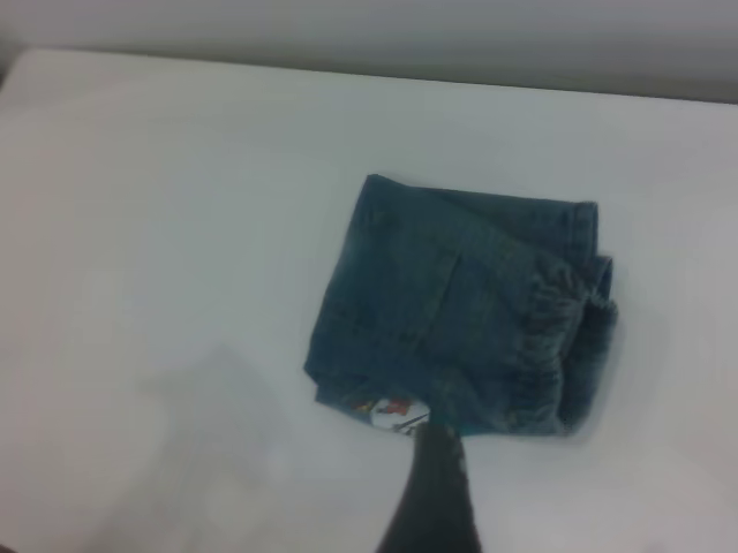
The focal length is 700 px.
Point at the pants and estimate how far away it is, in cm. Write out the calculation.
Pixel: (461, 311)
Opposite edges: (324, 295), (612, 332)
Span in pixels = √((612 - 324)² + (332 - 295)²) = 290 px
Real span ≈ 27.5 cm
Depth = focal length · real span / span in pixels = 700 · 27.5 / 290 = 66.4 cm
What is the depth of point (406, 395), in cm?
63.2
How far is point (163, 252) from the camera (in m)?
0.810
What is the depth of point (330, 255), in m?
0.733
